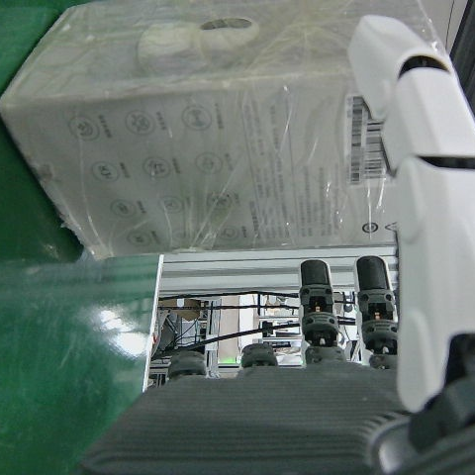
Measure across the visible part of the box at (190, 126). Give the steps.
True span ≈ 13.0 cm
Edge pixels: (10, 132), (371, 122)
Span in pixels = sqrt((371 - 10)^2 + (132 - 122)^2) = 361 px
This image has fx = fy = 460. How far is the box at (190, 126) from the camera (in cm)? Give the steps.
Distance from the camera = focal length * true span / span in pixels = 460 * 13.0 / 361 = 16.6 cm
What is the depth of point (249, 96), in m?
0.158
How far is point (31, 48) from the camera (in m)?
0.186
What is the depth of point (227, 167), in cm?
18.0
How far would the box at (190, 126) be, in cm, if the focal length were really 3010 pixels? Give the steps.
Distance from the camera = focal length * true span / span in pixels = 3010 * 13.0 / 361 = 108.4 cm
